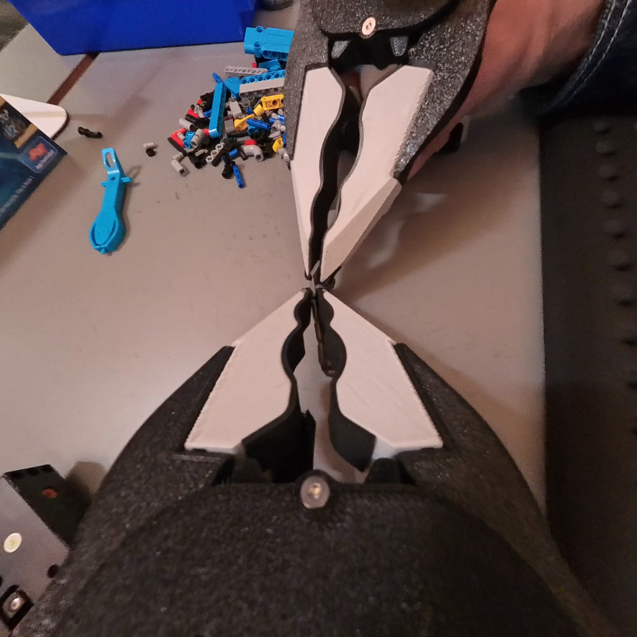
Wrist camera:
(1) What's the spatial distance between the surface at (495, 438) and the surface at (345, 197)? Answer in a sentence.
Solution: The surface at (495, 438) and the surface at (345, 197) sit about 11.5cm from each other.
(2) Am I right that the grey worktop at (206, 310) is closer to the camera than the surface at (160, 57), or not? Yes or no?
Solution: yes
(3) What is the direct line distance between the surface at (479, 113) and the grey worktop at (206, 310)? Answer in a sentence.
Solution: The vector from the surface at (479, 113) to the grey worktop at (206, 310) has a length of 28.0cm.
(4) Guess how far the surface at (313, 128) is from the lens. Answer in a sentence.
Solution: The camera sees the surface at (313, 128) at a depth of 13.5cm.
(5) Report the point-to-point distance between the surface at (182, 381) and the surface at (160, 57). Answer in a sentence.
Solution: The vector from the surface at (182, 381) to the surface at (160, 57) has a length of 39.7cm.
(6) What depth does the camera see the surface at (479, 113) at? Answer in a sentence.
Solution: From where the picture was taken, the surface at (479, 113) is about 23.0cm away.
(7) What's the distance to the surface at (182, 381) from the camera position? Answer in a sentence.
Solution: The distance from the camera to the surface at (182, 381) is 17.7cm.
